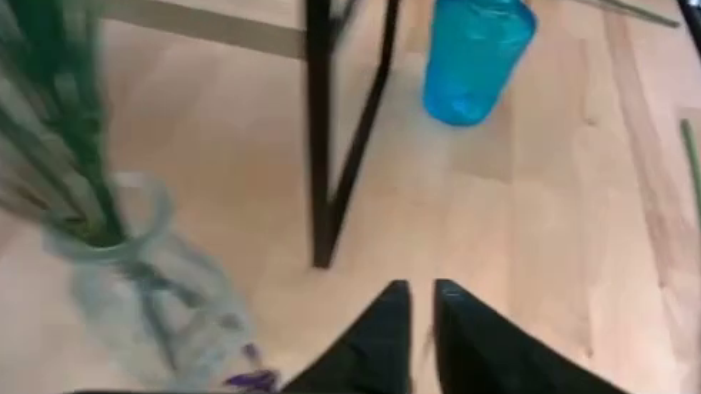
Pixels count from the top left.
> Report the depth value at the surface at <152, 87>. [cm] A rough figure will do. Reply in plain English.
The depth of the surface at <152, 87> is 36 centimeters.
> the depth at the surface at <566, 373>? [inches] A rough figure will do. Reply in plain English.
The surface at <566, 373> appears at a camera distance of 2 inches.
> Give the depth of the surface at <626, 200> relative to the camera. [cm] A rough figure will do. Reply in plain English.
The estimated depth of the surface at <626, 200> from the camera is 33 centimeters.
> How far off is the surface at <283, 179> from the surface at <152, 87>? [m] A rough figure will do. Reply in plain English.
The actual distance between the surface at <152, 87> and the surface at <283, 179> is close to 0.14 meters.
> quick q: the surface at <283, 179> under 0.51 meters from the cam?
Yes.
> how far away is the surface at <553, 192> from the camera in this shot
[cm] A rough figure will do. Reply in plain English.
The depth of the surface at <553, 192> is 32 centimeters.
